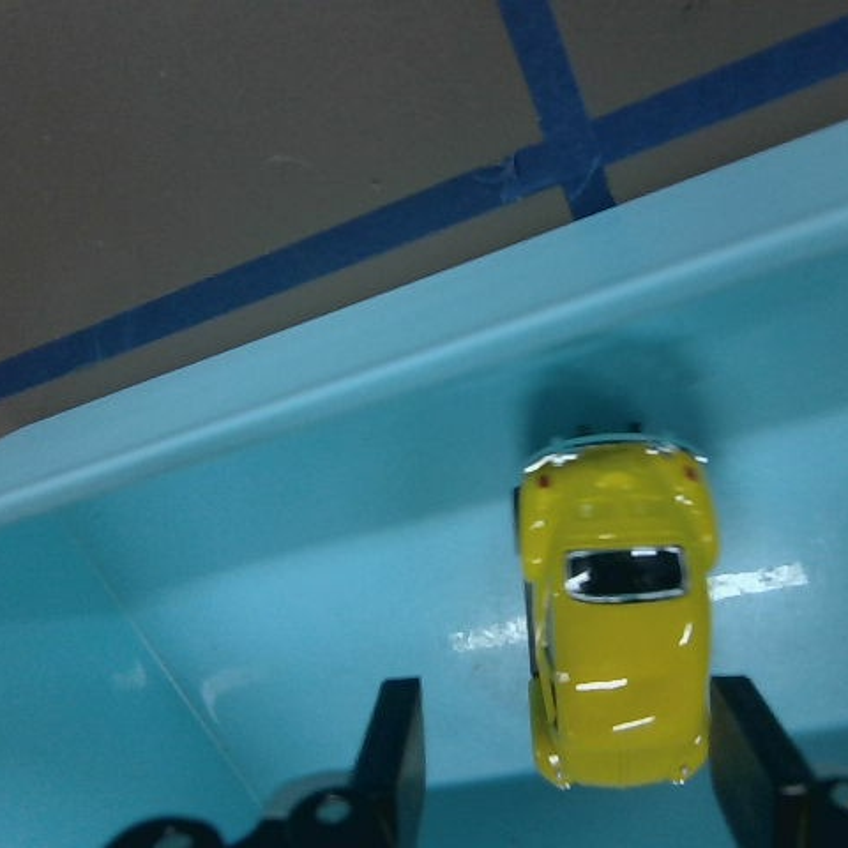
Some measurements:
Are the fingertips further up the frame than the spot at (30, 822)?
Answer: yes
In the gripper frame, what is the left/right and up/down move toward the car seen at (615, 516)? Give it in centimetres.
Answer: right: 1.1 centimetres; up: 3.9 centimetres
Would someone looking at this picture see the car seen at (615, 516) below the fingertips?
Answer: no
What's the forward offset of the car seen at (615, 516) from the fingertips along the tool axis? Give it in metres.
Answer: 0.011 metres
